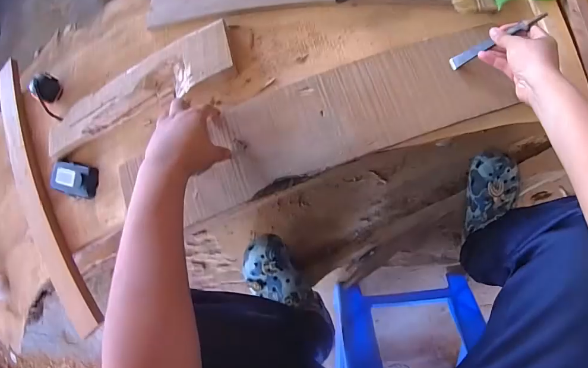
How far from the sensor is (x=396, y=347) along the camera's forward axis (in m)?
0.916

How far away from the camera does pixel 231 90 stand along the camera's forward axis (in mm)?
516

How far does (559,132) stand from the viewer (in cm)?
28.7

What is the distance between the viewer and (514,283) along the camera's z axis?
1.159 ft

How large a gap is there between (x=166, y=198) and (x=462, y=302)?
70.2cm

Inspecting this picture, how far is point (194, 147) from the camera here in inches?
15.20

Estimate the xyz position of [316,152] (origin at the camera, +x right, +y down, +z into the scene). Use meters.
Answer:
(0.029, -0.040, 0.467)

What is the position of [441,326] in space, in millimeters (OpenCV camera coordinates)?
(388, 396, 888)

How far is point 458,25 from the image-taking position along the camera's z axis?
0.452 metres

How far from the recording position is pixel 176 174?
350 millimetres

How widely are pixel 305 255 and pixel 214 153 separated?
1.303 feet

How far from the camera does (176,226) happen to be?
0.331m

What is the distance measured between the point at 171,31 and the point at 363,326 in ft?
2.189

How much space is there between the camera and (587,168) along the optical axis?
24.5 centimetres

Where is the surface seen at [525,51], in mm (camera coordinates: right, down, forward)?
(257, -161, 340)
